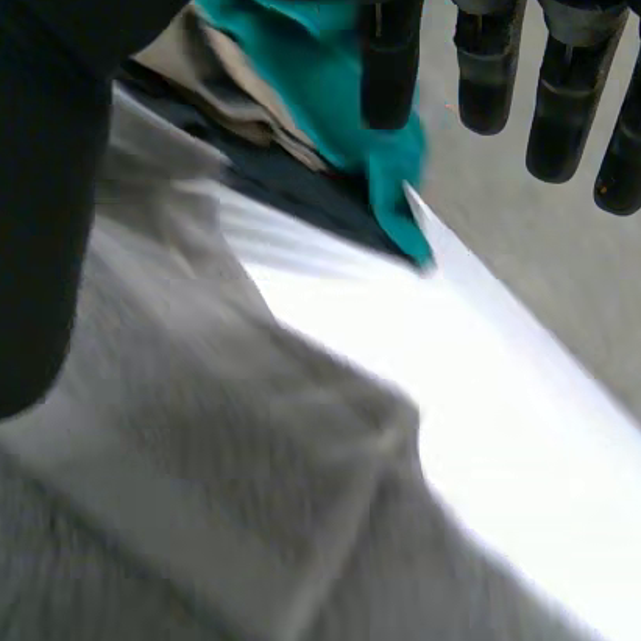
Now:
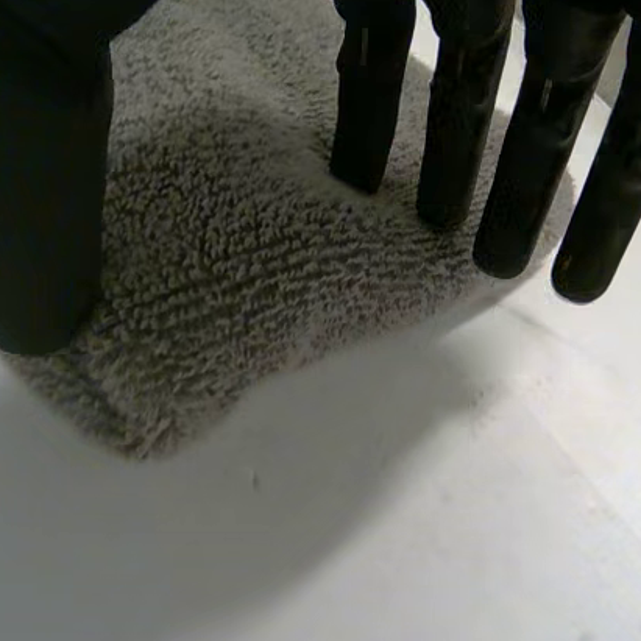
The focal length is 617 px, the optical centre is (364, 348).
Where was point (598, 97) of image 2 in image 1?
[639, 430]
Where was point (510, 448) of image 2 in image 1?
out of view
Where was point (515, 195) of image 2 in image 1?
moved
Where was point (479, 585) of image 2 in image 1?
out of view
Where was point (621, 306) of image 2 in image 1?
out of view
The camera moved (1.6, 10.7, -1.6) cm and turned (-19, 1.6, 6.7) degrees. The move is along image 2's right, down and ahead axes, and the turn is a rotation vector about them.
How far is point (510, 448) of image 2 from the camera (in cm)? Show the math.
Same point in image 1: out of view, so can't triangulate
Depth by eye: about 18.0 cm
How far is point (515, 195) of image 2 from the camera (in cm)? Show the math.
Same point in image 1: it moved, so can't triangulate
Depth by eye: about 13.5 cm
